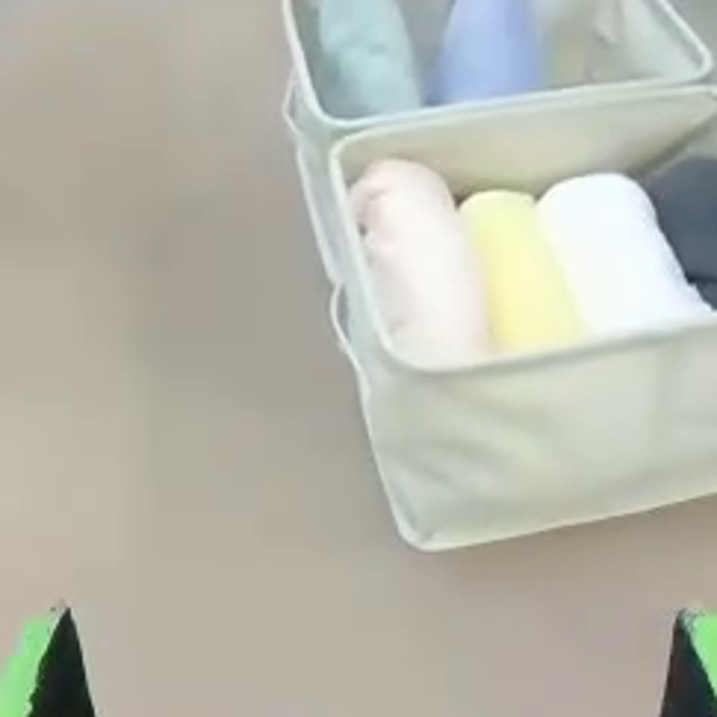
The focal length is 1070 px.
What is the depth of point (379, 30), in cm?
75.4
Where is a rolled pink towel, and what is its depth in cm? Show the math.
Pixel: (414, 258)
Endpoints: (367, 276), (470, 249)
Size in pixels = sqrt((470 - 367)^2 + (276 - 249)^2) = 106 px
Real size: about 6.5 cm
Depth = focal length * real size / size in pixels = 1070 * 6.5 / 106 = 65.6 cm
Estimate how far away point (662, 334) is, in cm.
51.0
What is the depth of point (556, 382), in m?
0.521
